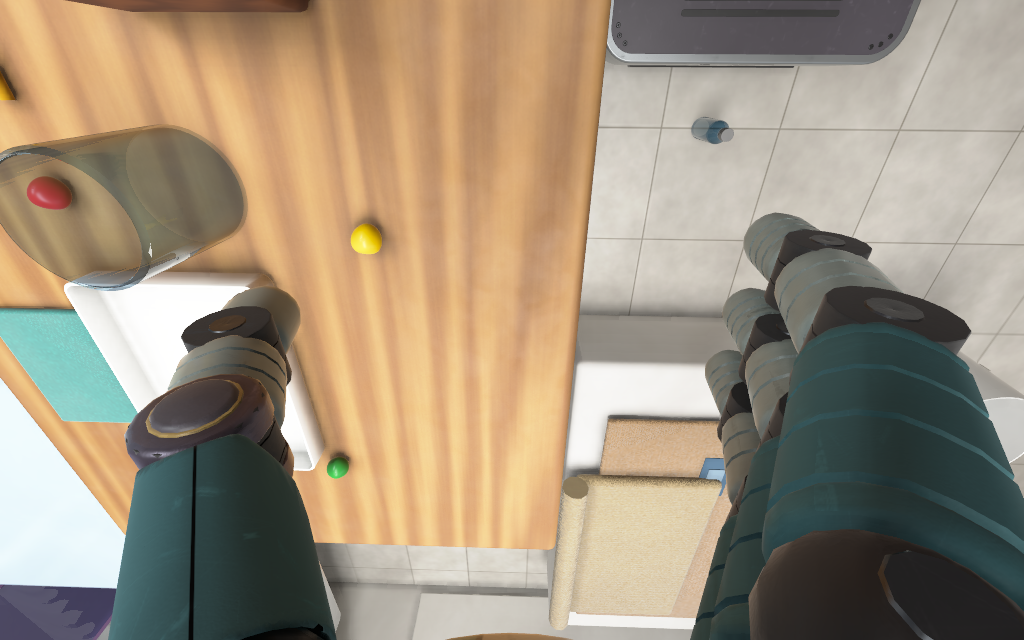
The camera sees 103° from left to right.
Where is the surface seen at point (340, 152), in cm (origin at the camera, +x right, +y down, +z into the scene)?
(-12.7, -12.4, 30.4)

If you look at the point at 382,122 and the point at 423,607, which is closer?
the point at 382,122

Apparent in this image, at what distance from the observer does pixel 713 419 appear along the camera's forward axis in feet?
3.884

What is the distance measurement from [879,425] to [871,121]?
1.387 metres

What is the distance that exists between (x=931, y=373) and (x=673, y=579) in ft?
5.850

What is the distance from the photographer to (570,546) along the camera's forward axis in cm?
131.8

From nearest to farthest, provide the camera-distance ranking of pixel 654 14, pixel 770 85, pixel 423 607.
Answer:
1. pixel 654 14
2. pixel 770 85
3. pixel 423 607

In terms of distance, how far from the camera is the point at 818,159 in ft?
3.555

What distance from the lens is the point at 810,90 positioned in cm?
100.5

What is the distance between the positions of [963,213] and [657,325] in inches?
34.52

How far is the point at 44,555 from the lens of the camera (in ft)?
2.016

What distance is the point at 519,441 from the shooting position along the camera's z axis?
1.480ft

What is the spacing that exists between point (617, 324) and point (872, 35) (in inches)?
32.07

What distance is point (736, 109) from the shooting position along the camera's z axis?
103.0cm

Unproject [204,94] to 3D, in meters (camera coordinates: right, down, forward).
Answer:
(-0.216, -0.158, 0.287)

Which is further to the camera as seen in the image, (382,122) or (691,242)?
(691,242)

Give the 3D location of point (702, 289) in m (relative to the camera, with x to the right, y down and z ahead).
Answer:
(0.596, -0.095, 1.284)

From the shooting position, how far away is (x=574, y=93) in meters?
0.281

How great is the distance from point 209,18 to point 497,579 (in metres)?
2.465

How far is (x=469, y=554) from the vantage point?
80.93 inches

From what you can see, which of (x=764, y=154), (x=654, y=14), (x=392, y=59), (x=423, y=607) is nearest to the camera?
(x=392, y=59)

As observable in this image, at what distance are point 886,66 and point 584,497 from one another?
1.334 m

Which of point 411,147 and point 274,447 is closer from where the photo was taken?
point 274,447
